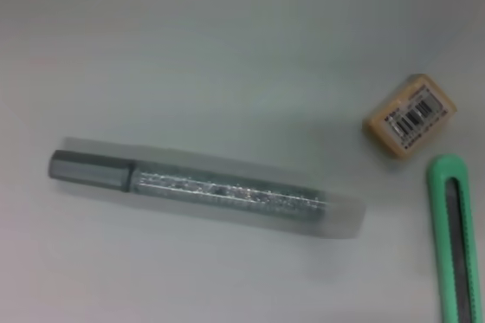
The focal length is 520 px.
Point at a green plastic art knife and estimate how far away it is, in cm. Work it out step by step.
Pixel: (448, 176)
Edge pixels: (435, 242), (474, 237)
Size in the image = √((474 - 435)² + (242 - 237)²) = 39 px
Physical size ≈ 1.6 cm
Depth = focal length · physical size / size in the image = 520 · 1.6 / 39 = 21.3 cm
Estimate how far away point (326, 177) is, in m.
0.23
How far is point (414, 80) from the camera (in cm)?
21.9
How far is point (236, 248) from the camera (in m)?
0.22
